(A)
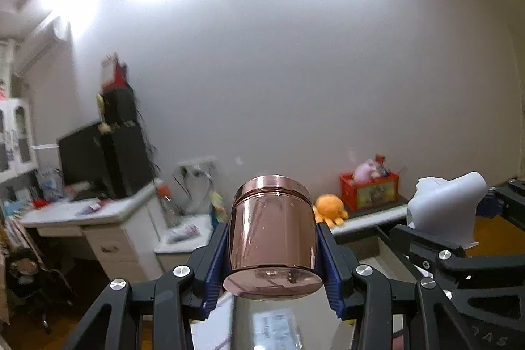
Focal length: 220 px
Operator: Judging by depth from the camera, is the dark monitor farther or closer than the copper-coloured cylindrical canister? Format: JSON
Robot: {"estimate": "farther"}
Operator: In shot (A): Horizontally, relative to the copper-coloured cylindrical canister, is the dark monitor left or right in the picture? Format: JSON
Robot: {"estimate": "left"}
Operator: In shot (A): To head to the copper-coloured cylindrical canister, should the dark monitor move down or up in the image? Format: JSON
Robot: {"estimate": "down"}
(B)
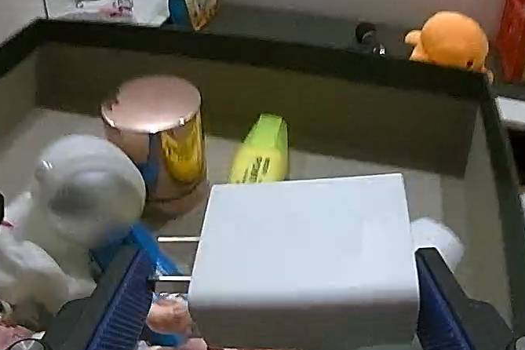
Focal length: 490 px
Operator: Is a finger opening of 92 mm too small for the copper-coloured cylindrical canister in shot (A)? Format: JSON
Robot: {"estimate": false}
